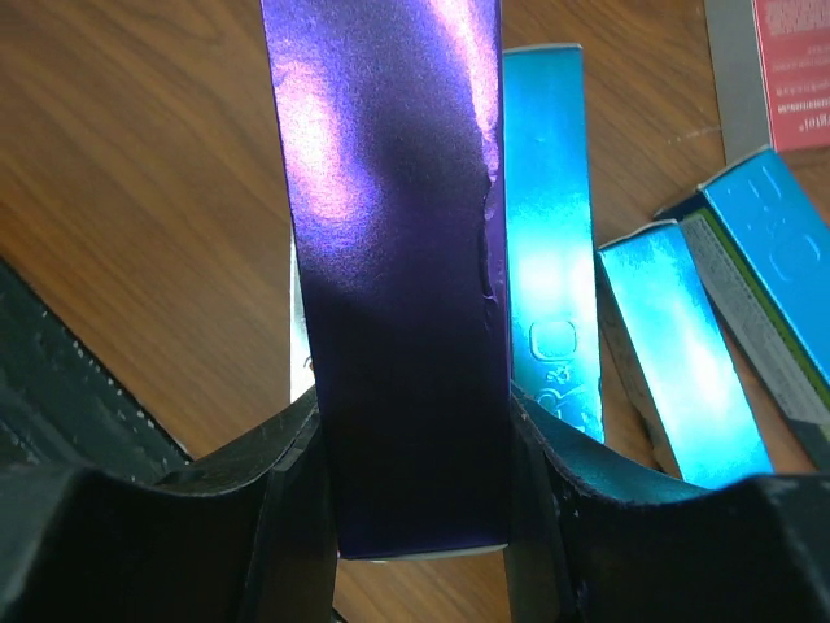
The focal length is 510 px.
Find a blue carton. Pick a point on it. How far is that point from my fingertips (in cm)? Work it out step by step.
Where the fingertips would meet: pixel (420, 381), depth: about 14.9 cm
Blue carton: pixel (669, 353), depth: about 23.2 cm
Forward = object depth - fingertip depth = 23.2 - 14.9 = 8.3 cm
Right of the fingertips: about 11.3 cm
Down from the fingertips: about -0.2 cm
Straight-line distance = sqrt(forward^2 + right^2 + down^2) = sqrt(8.3^2 + 11.3^2 + (-0.2)^2) = 14.0 cm
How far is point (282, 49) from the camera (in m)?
0.092
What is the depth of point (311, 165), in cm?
9.6
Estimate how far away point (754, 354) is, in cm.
26.5
